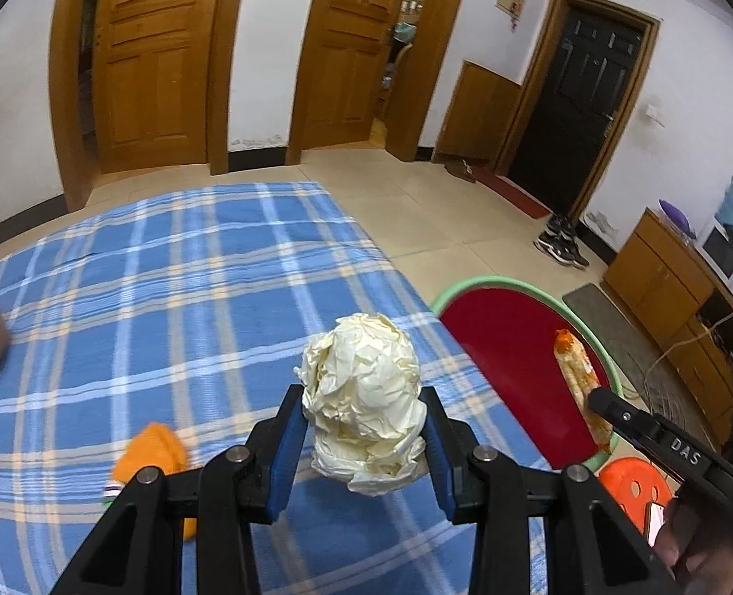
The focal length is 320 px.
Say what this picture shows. A black gripper holds a crumpled ball of pale paper above a blue plaid surface, while another gripper at the right holds an item over a round red container with a green rim.
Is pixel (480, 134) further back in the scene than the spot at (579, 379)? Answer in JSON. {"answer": true}
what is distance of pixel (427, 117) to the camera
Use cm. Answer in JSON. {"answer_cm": 200.9}
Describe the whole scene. This is an indoor room with white walls, beige floor tiles, brown wooden doors and a dark door with a red mat in front of it. A blue plaid cloth fills much of the foreground, with an orange item lying on it and a gripper holding crumpled paper above it. To the right are a round red container with a green rim, a second gripper, a pair of shoes on the floor and a wooden cabinet.
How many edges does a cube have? Twelve edges
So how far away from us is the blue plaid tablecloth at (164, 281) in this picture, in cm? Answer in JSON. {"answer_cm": 23.1}
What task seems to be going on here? Clearing up rubbish
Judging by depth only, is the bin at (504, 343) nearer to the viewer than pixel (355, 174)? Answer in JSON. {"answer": true}
